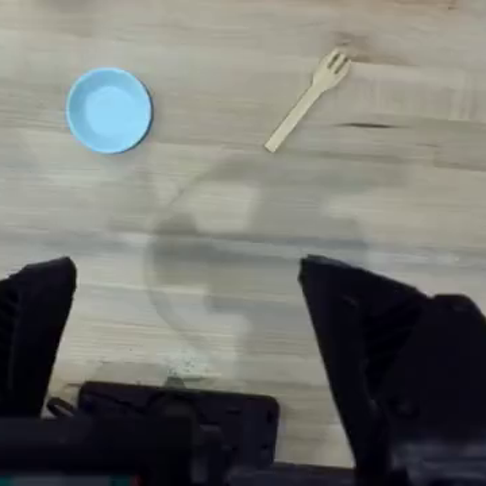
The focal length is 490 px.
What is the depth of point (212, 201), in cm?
47.9
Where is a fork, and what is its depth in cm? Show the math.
Pixel: (332, 69)
Edges: (270, 136), (345, 56)
Apparent span = sqrt((345 - 270)^2 + (136 - 56)^2) = 110 px
Real span: about 10.1 cm
Depth = focal length * real span / apparent span = 490 * 10.1 / 110 = 45.0 cm
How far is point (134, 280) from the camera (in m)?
0.487
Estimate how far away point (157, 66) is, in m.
0.465
